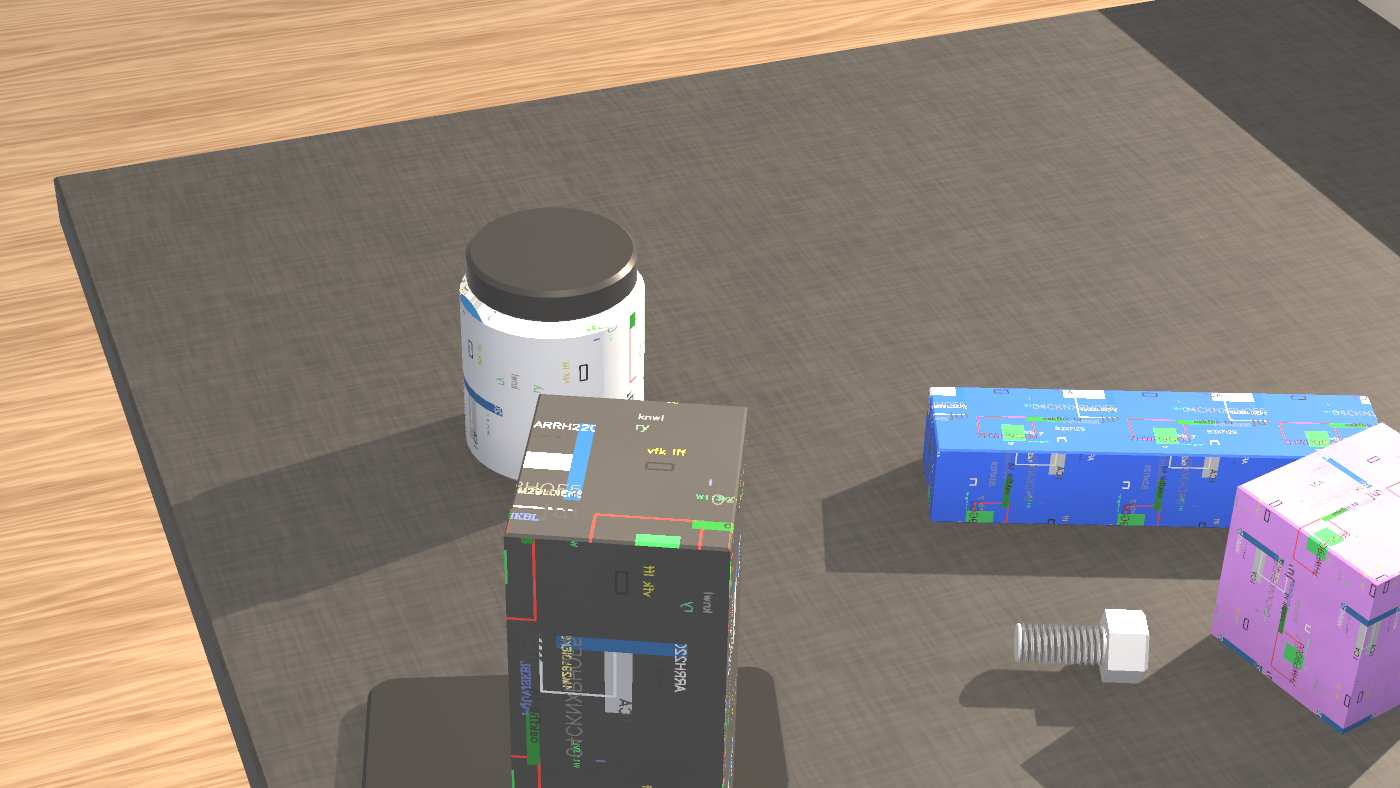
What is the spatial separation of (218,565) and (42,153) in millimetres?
1693

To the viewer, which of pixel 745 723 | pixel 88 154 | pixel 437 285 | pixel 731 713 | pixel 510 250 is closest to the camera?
pixel 731 713

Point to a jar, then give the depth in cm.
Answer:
[546, 323], 96.4 cm

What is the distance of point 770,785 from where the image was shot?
85.3 cm

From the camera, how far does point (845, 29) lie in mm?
2838

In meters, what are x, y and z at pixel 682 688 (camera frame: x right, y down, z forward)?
(-0.005, 0.087, 0.696)

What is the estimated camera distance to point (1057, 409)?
1.002 metres

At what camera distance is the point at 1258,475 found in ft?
3.222

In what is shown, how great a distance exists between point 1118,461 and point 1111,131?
363mm

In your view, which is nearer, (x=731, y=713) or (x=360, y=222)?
(x=731, y=713)

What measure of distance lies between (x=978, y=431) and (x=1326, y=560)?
0.560ft

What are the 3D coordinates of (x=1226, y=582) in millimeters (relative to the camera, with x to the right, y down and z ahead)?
(206, 74, 922)

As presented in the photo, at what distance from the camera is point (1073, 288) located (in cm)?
115.6

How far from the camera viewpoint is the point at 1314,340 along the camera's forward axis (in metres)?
1.122

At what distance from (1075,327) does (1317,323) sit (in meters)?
0.118

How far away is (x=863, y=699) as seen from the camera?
0.904 metres

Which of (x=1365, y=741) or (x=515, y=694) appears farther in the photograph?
(x=1365, y=741)

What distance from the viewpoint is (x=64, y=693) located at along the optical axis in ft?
6.001
